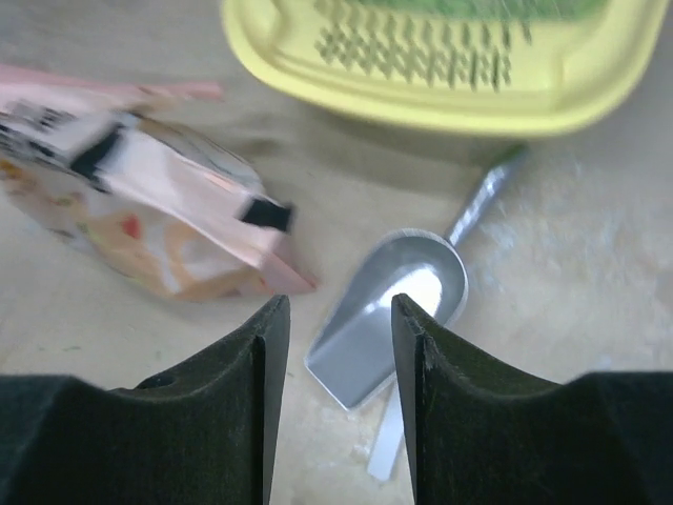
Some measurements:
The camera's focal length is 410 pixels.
does the camera sit more than 20 inches from the spot at (x=511, y=63)
A) Yes
B) No
B
In this picture, how far from the camera is the spot at (x=466, y=78)?
A) 9.8 inches
B) 20.6 inches
A
Check which of the spot at (x=19, y=214) and the spot at (x=345, y=109) is farther from the camera.
A) the spot at (x=345, y=109)
B) the spot at (x=19, y=214)
B
Report the depth value at the spot at (x=307, y=178).
A) 29.6 inches
B) 14.0 inches
B
